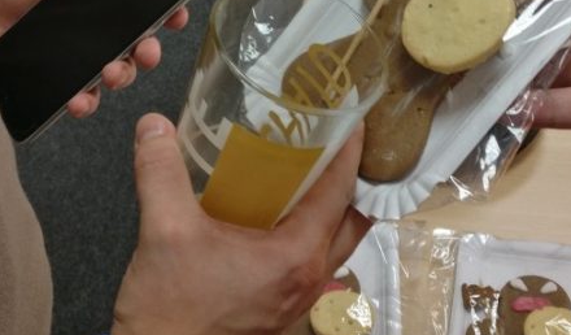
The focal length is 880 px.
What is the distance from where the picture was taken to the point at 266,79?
2.02 ft

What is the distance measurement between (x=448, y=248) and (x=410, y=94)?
290 mm

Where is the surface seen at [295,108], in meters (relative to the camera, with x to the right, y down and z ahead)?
(0.01, -0.03, 0.49)

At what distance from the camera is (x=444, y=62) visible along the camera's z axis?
2.28 ft

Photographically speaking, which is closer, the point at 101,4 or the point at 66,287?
the point at 101,4

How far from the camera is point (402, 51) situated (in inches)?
28.0

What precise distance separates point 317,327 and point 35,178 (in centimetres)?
139

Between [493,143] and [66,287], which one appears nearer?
[493,143]

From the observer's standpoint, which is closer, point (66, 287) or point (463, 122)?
point (463, 122)

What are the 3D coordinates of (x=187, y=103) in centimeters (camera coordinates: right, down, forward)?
(-7, -4, 60)

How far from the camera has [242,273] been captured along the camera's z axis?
614 mm

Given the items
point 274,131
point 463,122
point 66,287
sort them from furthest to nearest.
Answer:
point 66,287 → point 463,122 → point 274,131

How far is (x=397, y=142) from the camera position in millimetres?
701

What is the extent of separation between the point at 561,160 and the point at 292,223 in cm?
53

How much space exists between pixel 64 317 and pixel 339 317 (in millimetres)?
1056

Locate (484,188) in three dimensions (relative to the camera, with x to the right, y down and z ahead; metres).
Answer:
(0.17, 0.02, 0.76)

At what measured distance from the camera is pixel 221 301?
62 centimetres

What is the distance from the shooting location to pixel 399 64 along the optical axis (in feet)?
2.35

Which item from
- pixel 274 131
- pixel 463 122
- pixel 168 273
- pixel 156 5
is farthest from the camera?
pixel 156 5

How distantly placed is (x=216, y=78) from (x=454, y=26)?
0.25m

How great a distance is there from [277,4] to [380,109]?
13 cm

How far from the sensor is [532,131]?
104cm

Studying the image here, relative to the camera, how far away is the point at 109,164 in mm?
2123
